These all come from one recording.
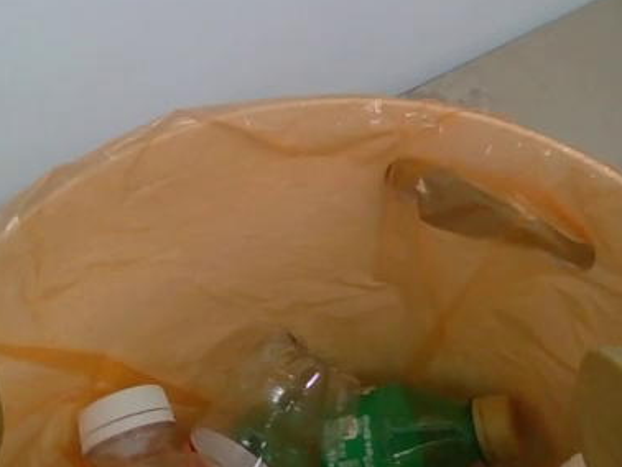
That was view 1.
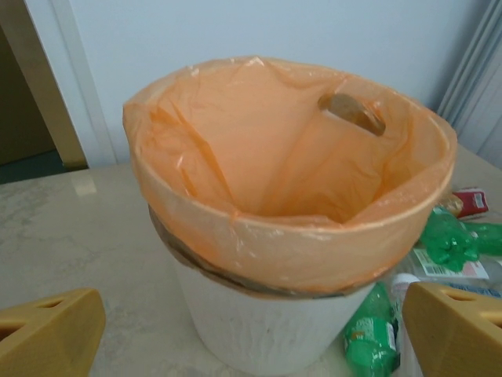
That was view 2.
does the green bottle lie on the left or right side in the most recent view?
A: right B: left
A: right

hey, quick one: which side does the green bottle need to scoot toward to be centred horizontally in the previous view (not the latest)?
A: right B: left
B: left

